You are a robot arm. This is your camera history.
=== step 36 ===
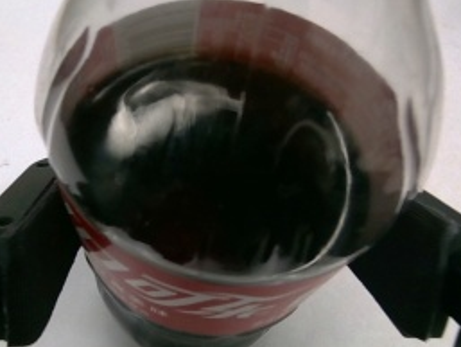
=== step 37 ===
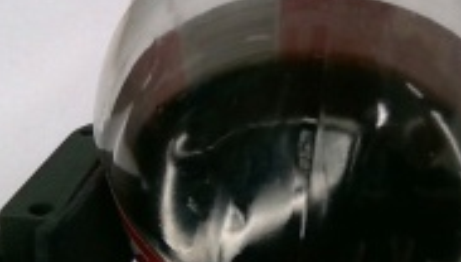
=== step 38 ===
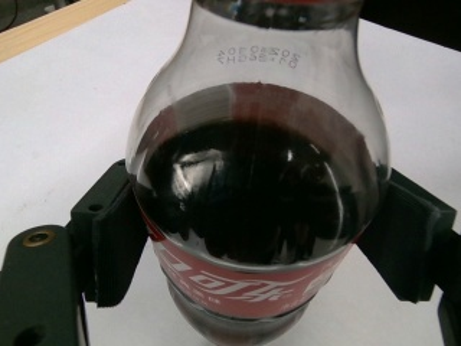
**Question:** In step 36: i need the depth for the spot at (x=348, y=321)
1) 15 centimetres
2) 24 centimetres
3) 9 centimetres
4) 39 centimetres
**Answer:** 1

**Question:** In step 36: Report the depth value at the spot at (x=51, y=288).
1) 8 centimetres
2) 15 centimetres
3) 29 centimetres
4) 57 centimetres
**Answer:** 1

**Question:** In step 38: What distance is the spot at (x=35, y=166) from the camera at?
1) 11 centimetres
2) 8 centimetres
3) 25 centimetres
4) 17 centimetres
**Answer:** 3

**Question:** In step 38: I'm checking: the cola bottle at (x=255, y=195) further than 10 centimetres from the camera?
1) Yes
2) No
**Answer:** 2

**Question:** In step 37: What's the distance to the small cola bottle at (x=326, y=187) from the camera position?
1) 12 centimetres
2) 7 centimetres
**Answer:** 2

